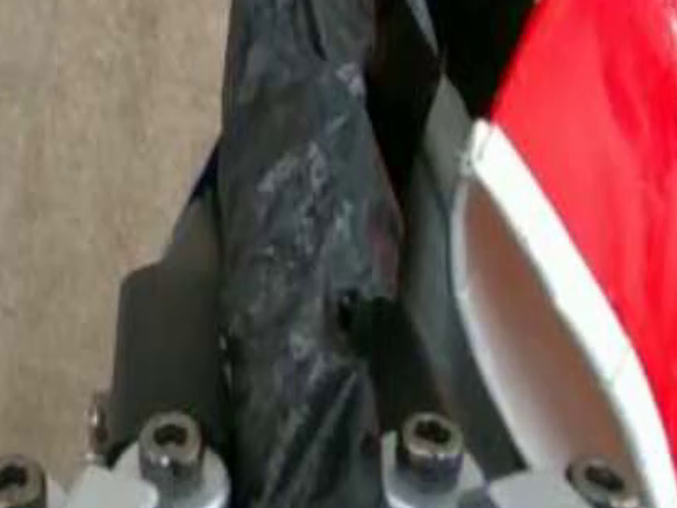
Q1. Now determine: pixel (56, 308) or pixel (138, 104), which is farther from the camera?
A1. pixel (138, 104)

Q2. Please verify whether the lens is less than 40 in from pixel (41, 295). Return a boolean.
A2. True

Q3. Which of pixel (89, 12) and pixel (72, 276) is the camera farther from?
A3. pixel (89, 12)

